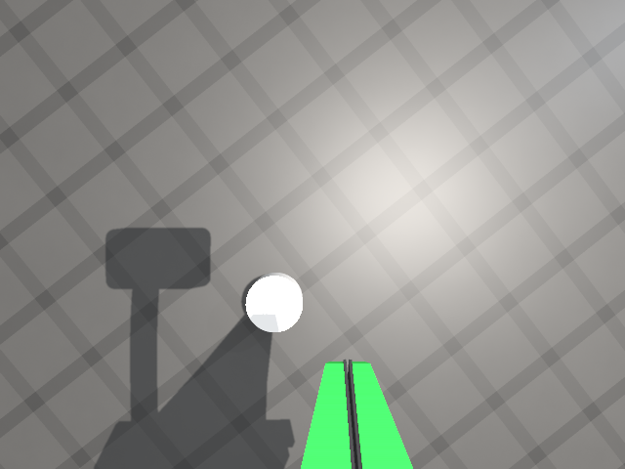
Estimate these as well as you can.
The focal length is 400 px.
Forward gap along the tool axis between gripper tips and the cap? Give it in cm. Roughly 10.1 cm
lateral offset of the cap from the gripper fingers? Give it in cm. 3.5 cm to the left
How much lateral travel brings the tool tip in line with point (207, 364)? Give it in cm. 8.1 cm to the left
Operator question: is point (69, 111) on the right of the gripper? Nope
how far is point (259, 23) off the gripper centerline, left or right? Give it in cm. 4.7 cm to the left
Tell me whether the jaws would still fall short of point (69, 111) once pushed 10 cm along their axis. Yep
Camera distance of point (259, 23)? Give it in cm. Roughly 25.9 cm
